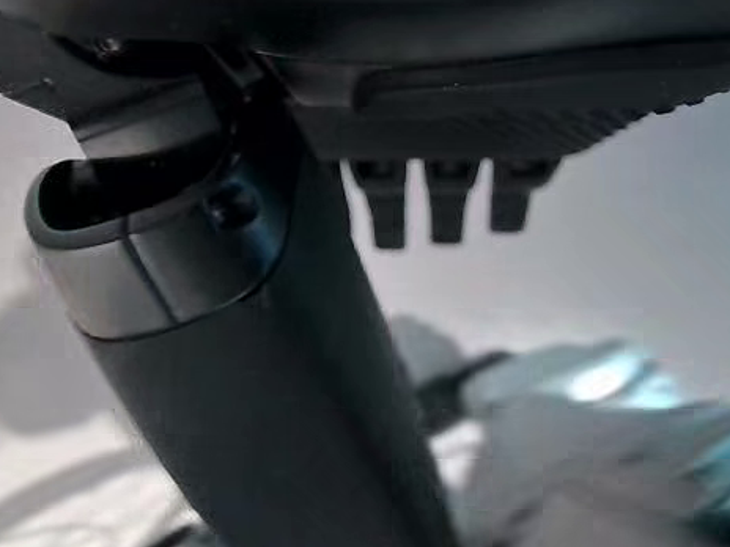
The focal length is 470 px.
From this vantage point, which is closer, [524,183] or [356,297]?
[356,297]

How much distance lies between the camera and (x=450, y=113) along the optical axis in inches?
2.79

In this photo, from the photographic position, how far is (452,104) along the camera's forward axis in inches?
2.70

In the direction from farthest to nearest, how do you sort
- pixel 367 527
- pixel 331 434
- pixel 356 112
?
pixel 367 527, pixel 331 434, pixel 356 112

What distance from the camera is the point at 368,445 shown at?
113 mm

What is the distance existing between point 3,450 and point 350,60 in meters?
0.781

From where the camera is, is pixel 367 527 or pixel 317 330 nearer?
pixel 317 330

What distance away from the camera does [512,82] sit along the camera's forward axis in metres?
0.064

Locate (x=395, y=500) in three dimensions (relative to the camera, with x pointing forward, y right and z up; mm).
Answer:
(140, 9, -69)

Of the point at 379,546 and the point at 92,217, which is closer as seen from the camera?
the point at 92,217

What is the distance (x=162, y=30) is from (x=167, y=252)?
0.101 ft

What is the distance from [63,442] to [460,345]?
0.528 meters

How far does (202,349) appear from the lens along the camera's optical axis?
0.274 ft

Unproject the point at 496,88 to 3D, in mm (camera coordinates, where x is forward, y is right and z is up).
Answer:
(65, 18, 25)

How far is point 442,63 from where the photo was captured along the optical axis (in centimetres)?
6.2

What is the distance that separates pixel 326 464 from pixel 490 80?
0.294ft

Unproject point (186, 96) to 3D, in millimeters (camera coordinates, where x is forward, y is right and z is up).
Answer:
(68, -24, 24)

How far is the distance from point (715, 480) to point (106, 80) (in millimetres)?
243

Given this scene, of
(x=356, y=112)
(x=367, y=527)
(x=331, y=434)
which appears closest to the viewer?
(x=356, y=112)

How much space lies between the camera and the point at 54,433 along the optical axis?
0.632 metres

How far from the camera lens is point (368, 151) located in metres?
0.085

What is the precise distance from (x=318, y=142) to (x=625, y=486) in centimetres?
22.3

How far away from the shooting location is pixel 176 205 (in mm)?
72
